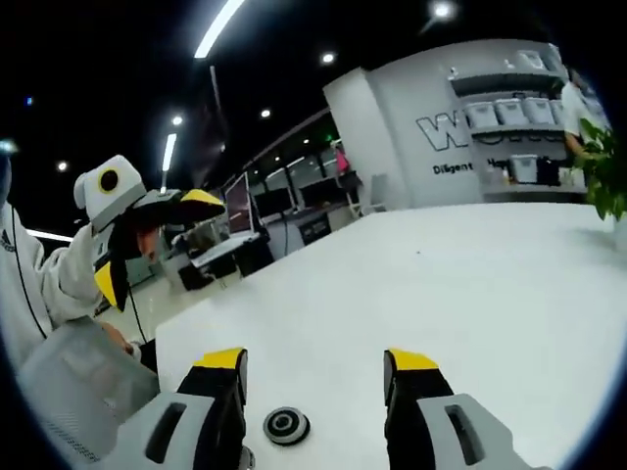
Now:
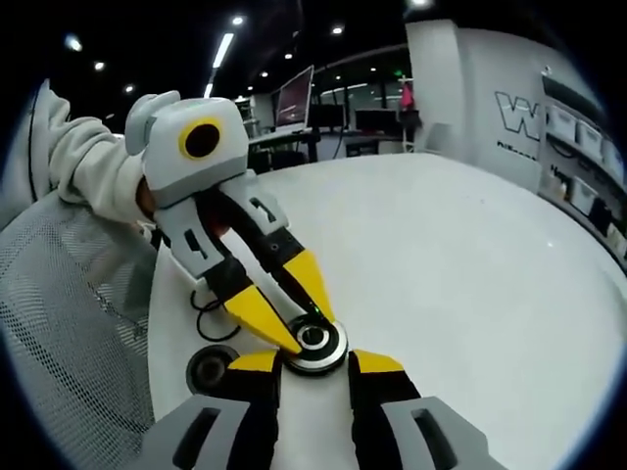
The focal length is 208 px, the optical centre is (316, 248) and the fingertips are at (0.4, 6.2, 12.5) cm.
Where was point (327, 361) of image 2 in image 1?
[295, 435]
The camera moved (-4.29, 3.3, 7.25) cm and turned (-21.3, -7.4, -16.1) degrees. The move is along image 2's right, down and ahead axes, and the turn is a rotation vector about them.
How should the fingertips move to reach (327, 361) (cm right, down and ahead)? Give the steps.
Match in image 1: (295, 435)
Lens distortion: too large to triangulate
Estimated depth ≈ 10.4 cm
Right of the camera ≈ 0.6 cm
Down from the camera ≈ 6.3 cm
From the fingertips = (right, down, depth) − fingertips = (0.6, 6.3, 10.4) − (0.4, 6.2, 12.5) = (0.2, 0.1, -2.1) cm
Between the fingers? yes
